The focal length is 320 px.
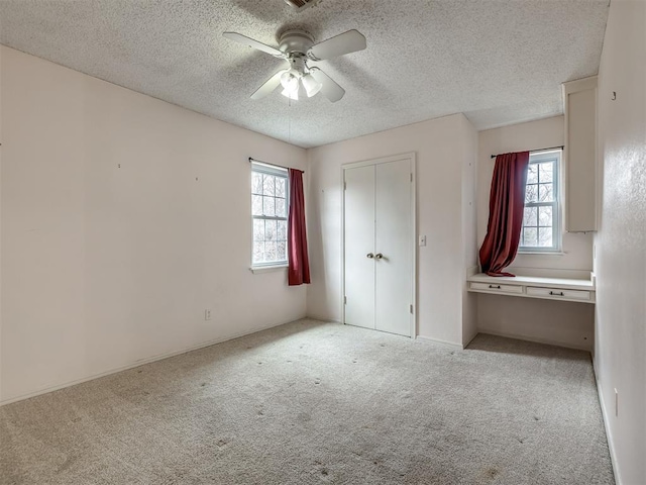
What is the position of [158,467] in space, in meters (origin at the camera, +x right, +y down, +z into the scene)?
(-0.88, 1.20, 1.72)

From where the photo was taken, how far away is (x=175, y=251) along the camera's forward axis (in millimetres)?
3355

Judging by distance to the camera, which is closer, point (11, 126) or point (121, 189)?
point (11, 126)

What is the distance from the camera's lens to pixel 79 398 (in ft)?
7.97

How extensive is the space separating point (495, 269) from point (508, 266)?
0.70 ft

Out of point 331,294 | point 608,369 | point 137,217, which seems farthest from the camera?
point 331,294

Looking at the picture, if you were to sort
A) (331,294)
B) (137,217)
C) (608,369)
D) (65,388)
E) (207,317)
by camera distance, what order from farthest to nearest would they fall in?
(331,294)
(207,317)
(137,217)
(65,388)
(608,369)

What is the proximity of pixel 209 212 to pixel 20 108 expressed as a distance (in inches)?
67.9

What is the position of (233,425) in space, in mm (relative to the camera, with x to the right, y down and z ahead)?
(-582, 1194, 2090)

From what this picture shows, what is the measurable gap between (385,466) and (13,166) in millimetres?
3217

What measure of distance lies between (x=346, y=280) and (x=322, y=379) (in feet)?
6.31

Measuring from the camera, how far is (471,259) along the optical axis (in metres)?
3.90

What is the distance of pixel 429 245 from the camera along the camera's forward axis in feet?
12.5

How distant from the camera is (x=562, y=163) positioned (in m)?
3.62

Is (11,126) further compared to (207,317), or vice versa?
(207,317)

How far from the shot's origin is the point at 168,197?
329cm

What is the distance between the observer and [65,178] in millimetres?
2615

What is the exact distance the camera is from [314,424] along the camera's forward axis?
2.11 meters

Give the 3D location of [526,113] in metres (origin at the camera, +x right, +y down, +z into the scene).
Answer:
(2.26, -1.43, 3.56)

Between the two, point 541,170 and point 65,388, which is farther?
point 541,170

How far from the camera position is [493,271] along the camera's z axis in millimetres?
3883

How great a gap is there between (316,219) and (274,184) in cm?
84

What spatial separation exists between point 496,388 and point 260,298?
2.80 meters
